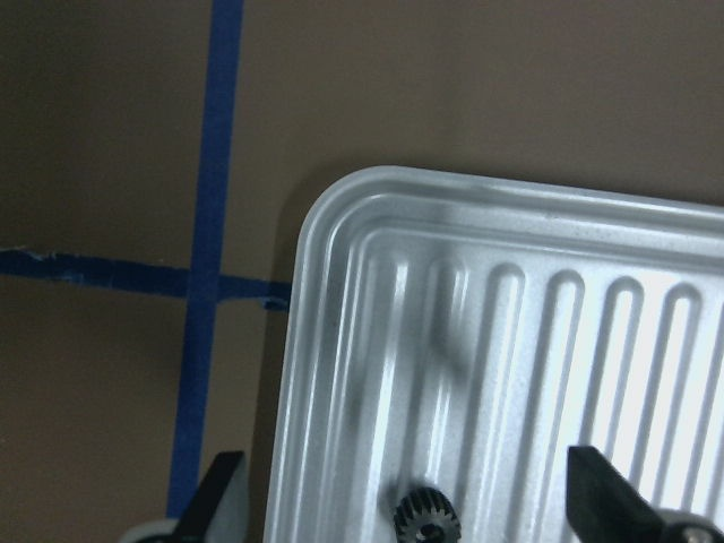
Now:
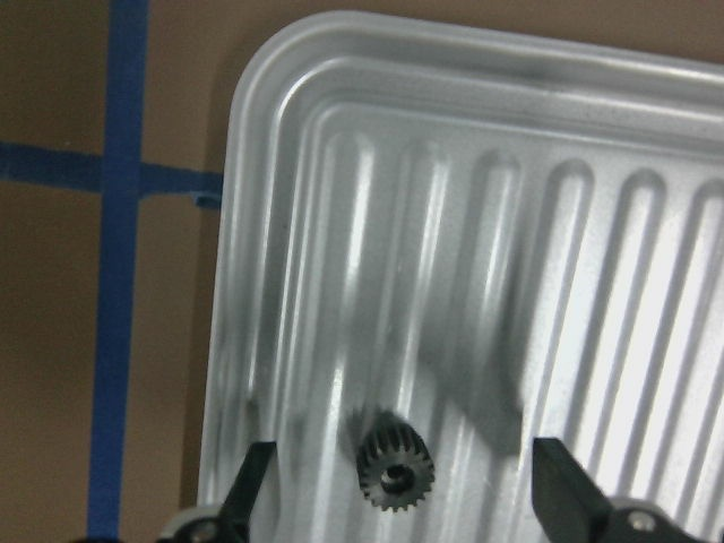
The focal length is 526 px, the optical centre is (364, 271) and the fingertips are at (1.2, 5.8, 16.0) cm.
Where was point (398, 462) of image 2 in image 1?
[430, 521]
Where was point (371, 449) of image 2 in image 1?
[407, 511]
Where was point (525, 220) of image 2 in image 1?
[530, 317]
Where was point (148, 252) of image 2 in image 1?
[223, 345]
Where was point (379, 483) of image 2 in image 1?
[414, 540]
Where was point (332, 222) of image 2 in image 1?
[373, 321]
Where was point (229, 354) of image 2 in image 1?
[289, 431]
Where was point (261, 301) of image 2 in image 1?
[315, 385]
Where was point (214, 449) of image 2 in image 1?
[275, 512]
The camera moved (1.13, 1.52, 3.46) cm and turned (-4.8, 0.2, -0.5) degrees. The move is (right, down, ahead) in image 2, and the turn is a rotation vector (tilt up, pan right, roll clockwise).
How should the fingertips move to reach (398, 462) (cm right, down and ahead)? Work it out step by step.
Same point in image 1: (430, 521)
Lens distortion: small
With the camera's turn undone = (430, 521) rotated by (4.8, -0.2, 0.5) degrees = (424, 469)
Disparity in x = 424 - 398 = 26 px
Pixels from centre = 424 - 364 = 60 px
Depth = (focal length · move right - pixels from centre · move ahead) / disparity = (526 · 1.13 - 60 · 3.46) / 26 = (594.38 - 207.6) / 26 = 386.78 / 26 = 14.9 cm
Right of the camera = (x - centre x) · depth / focal length = (398 - 364) · 14.9 / 526 = 1.0 cm
Down from the camera = (y - centre y) · depth / focal length = (462 - 271) · 14.9 / 526 = 5.4 cm
Offset = (right, down, depth) - fingertips = (1.0, 5.4, 14.9) - (1.2, 5.8, 16.0) = (-0.2, -0.4, -1.1) cm
Is that point where the fingertips would close? yes
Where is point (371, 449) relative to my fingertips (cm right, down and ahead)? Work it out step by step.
Same point in image 1: (407, 511)
Lens distortion: small
With the camera's turn undone = (407, 511) rotated by (4.8, -0.2, 0.5) degrees = (402, 460)
Disparity in x = 402 - 371 = 31 px
Pixels from centre = 402 - 364 = 38 px
Depth = (focal length · move right - pixels from centre · move ahead) / disparity = (526 · 1.13 - 38 · 3.46) / 31 = (594.38 - 131.48) / 31 = 462.9 / 31 = 14.9 cm
Right of the camera = (x - centre x) · depth / focal length = (371 - 364) · 14.9 / 526 = 0.2 cm
Down from the camera = (y - centre y) · depth / focal length = (449 - 271) · 14.9 / 526 = 5.0 cm
Offset = (right, down, depth) - fingertips = (0.2, 5.0, 14.9) - (1.2, 5.8, 16.0) = (-1.0, -0.8, -1.1) cm
Is that point where the fingertips would close? yes
